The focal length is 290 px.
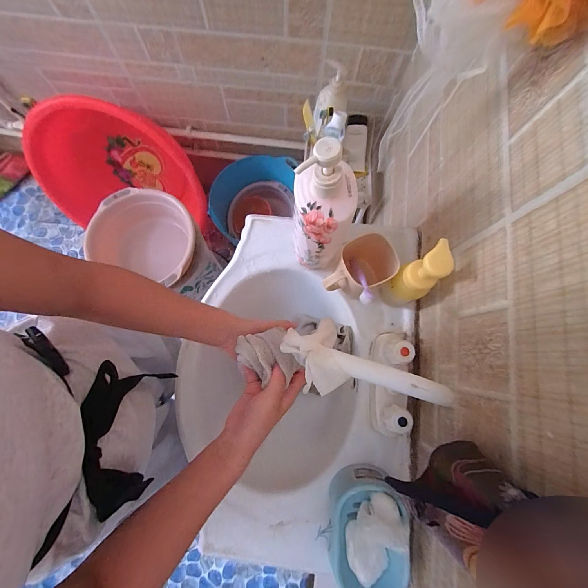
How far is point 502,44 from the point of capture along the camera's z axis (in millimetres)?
296

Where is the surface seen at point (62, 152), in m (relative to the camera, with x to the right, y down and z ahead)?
(-0.909, -0.549, 1.115)

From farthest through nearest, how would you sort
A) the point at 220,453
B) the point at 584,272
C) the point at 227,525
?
the point at 227,525 → the point at 220,453 → the point at 584,272

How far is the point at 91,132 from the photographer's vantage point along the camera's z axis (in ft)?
3.554

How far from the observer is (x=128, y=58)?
85.4cm

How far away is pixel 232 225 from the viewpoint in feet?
4.308

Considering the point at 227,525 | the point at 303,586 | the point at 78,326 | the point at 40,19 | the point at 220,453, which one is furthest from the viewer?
the point at 303,586

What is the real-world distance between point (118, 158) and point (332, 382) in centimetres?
131.2

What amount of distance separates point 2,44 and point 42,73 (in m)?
0.097

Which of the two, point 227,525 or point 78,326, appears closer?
point 78,326

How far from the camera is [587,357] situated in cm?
24.2

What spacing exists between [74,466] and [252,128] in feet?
3.623

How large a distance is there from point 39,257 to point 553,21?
0.496 meters

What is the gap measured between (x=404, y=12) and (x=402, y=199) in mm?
419

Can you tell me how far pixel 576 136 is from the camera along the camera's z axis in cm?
28.1

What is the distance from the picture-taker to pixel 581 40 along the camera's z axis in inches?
11.41

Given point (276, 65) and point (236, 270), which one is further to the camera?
point (276, 65)

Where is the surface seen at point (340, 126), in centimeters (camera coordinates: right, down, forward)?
(11.1, -41.3, 73.8)

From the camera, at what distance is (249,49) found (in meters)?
0.810

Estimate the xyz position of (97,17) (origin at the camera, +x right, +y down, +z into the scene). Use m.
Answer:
(-0.514, -0.719, 0.754)

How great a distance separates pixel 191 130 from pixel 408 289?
104.3 centimetres

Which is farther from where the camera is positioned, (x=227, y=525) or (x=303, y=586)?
(x=303, y=586)

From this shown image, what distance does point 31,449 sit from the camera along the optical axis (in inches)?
8.18
